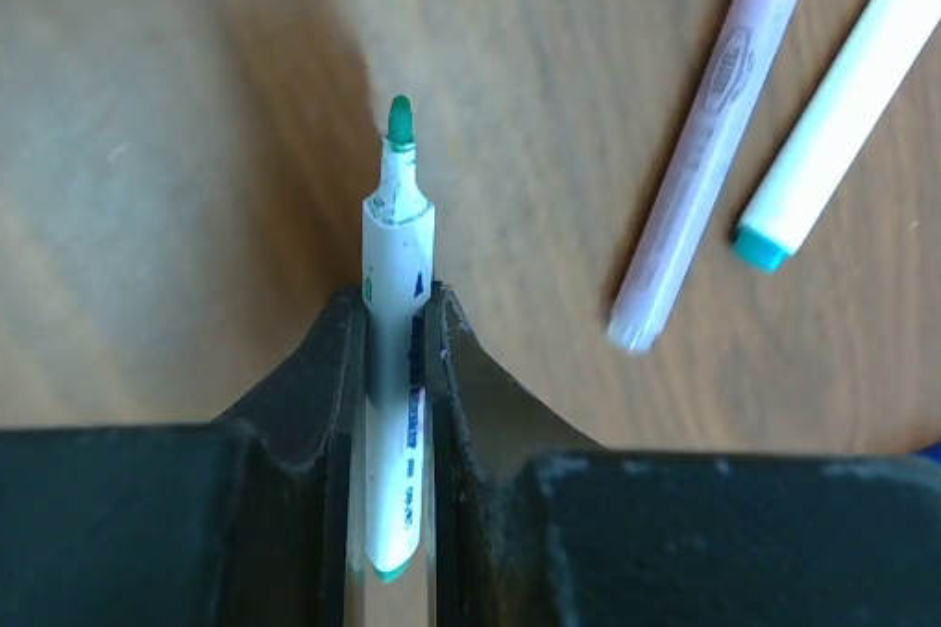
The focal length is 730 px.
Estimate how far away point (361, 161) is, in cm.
14.3
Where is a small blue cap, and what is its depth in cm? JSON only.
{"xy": [755, 248], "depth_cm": 16.1}
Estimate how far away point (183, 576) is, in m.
0.036
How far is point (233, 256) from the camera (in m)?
0.145
